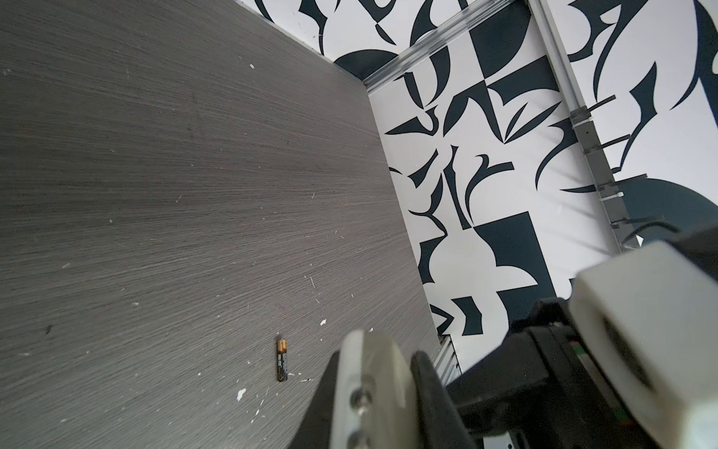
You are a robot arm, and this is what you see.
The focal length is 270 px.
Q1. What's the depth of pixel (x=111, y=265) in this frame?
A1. About 24.5 centimeters

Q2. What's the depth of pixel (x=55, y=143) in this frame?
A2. About 23.7 centimeters

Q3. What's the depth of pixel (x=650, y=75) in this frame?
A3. About 48.7 centimeters

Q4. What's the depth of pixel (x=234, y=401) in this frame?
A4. About 29.3 centimeters

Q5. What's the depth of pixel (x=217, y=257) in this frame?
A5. About 31.6 centimeters

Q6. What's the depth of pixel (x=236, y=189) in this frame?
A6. About 35.6 centimeters

